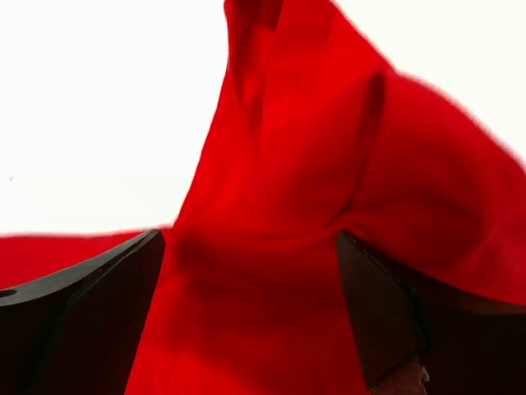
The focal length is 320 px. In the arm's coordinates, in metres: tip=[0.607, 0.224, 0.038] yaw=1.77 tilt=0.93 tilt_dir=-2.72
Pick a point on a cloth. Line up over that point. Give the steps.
Cloth: pixel (304, 148)
Spot straight below the gripper: (251, 237)
Offset right in the image: about 0.026 m
Offset up in the image: about 0.039 m
Image right, in the arm's axes = (cos(yaw), sin(yaw)) = (cos(1.77), sin(1.77)) = (-0.198, 0.980)
Image up, in the arm's axes = (-sin(yaw), cos(yaw)) = (-0.980, -0.198)
Move = offset right * image right + offset up * image up = 0.026 * (-0.198, 0.980) + 0.039 * (-0.980, -0.198) = (-0.043, 0.018) m
Target = tip + move = (0.607, 0.224) + (-0.043, 0.018) = (0.564, 0.242) m
Distance to move = sqrt((-0.043)^2 + 0.018^2) = 0.047 m
Lined up to begin with (within 0.02 m)? 0.047 >= 0.02, so no
